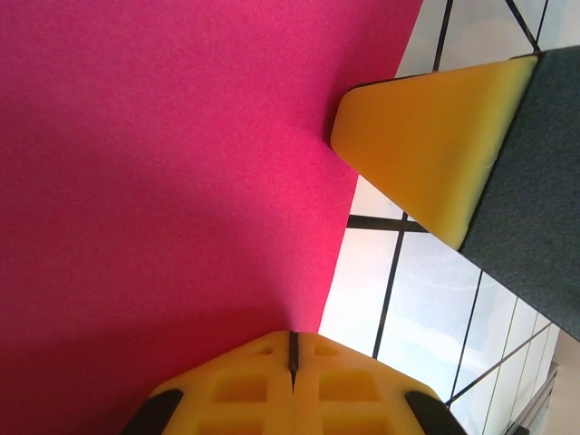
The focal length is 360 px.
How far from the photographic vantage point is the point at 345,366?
71 mm

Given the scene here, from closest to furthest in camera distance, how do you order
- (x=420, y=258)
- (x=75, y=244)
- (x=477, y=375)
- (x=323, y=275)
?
(x=75, y=244) < (x=323, y=275) < (x=420, y=258) < (x=477, y=375)

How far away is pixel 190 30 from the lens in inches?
2.43

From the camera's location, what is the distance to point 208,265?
7.4 cm

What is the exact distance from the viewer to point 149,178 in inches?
2.45

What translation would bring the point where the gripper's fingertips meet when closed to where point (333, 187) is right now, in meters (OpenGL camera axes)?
(0.010, 0.043, -0.002)

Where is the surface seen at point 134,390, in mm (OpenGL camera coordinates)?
(-30, -33, -69)

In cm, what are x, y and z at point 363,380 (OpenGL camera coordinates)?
(1.5, -3.1, -6.9)

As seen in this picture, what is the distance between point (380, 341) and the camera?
0.132 meters

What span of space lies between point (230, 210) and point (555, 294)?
62mm

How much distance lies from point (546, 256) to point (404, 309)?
3.33 inches

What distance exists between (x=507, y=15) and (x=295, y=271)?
150 millimetres

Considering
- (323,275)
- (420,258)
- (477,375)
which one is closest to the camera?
(323,275)

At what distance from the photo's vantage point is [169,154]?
0.064 metres

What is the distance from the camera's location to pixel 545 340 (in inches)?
16.11

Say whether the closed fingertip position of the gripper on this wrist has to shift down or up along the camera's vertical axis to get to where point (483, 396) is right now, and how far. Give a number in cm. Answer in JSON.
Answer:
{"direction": "down", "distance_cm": 9.5}

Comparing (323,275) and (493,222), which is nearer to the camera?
(493,222)

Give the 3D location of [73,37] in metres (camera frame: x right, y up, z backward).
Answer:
(-0.031, 0.026, -0.051)

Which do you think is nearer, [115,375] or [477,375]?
[115,375]

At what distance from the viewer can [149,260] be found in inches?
2.57

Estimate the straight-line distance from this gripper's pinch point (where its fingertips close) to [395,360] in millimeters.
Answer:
70

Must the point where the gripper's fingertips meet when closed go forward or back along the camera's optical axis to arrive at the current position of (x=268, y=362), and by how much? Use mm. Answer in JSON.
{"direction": "back", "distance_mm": 21}

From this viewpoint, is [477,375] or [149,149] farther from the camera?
[477,375]

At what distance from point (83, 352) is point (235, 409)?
2.8cm

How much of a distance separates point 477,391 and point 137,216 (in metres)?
0.268

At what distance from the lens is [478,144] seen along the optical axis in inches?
2.39

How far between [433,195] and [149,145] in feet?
0.170
